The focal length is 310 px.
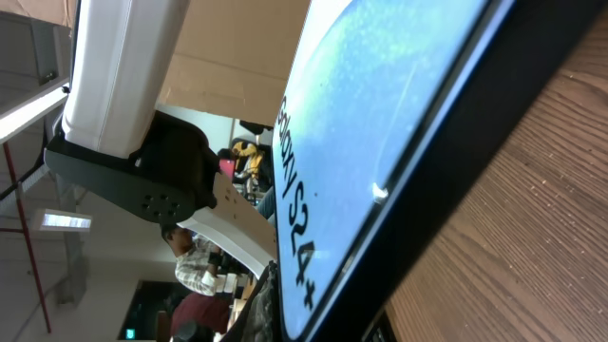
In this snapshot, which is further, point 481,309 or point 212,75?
point 212,75

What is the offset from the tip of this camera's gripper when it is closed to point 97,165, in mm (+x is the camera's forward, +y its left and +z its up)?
(152, 165, 38)

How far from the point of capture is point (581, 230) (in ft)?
0.735

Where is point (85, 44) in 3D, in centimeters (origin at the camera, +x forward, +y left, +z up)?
(19.5, 13.7, 8.0)

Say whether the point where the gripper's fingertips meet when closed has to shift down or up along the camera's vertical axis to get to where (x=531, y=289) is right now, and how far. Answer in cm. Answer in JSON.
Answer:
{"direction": "down", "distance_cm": 6.4}

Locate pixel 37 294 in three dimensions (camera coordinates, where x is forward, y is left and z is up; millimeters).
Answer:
(3562, 3079, -1450)

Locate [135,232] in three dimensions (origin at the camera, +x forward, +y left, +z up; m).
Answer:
(3.870, 2.096, -0.789)

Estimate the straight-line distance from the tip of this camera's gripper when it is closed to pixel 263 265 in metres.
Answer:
0.326

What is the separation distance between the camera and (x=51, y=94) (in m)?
2.687

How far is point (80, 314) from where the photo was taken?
12.533ft

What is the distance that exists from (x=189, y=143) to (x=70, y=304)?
4.895m

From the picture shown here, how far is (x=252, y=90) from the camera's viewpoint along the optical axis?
892mm

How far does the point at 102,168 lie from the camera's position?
249 mm

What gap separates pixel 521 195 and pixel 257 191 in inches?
126.66

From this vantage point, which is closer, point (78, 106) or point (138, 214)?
point (78, 106)

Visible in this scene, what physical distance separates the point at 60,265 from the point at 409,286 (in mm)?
4554

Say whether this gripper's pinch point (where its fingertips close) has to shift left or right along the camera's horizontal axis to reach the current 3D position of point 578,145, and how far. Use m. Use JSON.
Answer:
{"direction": "right", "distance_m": 0.214}

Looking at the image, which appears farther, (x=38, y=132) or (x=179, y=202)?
(x=38, y=132)

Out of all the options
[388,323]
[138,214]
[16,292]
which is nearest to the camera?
[138,214]

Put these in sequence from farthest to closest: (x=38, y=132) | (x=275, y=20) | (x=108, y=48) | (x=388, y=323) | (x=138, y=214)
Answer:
(x=38, y=132) > (x=275, y=20) > (x=388, y=323) > (x=138, y=214) > (x=108, y=48)

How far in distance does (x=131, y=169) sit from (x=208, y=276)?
170.7 cm

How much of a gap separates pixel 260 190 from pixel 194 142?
3.147 m

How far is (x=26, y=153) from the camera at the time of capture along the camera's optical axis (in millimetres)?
2903

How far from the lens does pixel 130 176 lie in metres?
0.258

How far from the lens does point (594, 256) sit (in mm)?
215

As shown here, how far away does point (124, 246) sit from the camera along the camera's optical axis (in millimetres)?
3930

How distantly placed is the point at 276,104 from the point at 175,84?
28.8 centimetres
